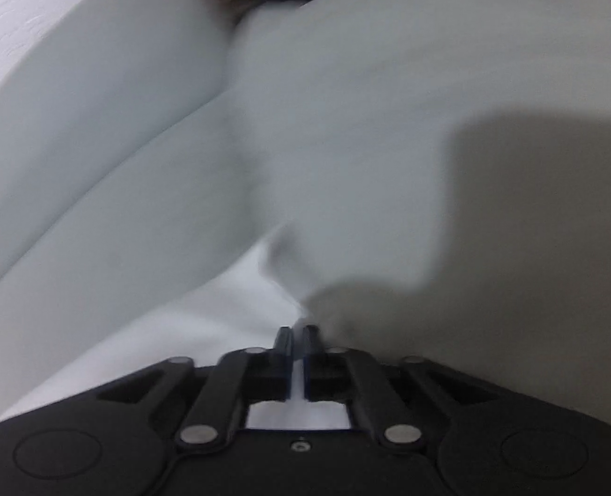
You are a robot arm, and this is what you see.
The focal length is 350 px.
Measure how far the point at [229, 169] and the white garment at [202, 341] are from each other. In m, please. About 0.163 m
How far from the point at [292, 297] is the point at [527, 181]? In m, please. About 0.112 m
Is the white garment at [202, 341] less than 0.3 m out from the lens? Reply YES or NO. YES
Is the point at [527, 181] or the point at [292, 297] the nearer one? The point at [527, 181]
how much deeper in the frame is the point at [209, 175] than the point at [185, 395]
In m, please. About 0.218 m
